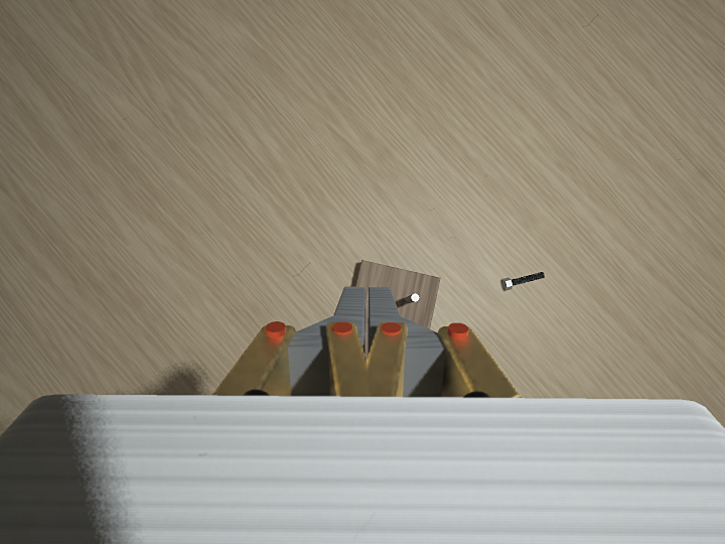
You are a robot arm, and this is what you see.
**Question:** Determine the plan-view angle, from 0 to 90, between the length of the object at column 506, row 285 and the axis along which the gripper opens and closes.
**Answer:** 14 degrees

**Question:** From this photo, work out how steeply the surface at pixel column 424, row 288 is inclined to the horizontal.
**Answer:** 0 degrees

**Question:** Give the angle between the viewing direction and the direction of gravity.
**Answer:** 6 degrees

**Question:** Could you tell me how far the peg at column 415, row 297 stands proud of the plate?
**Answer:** 5.0 cm

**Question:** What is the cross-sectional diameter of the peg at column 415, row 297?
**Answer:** 0.6 cm

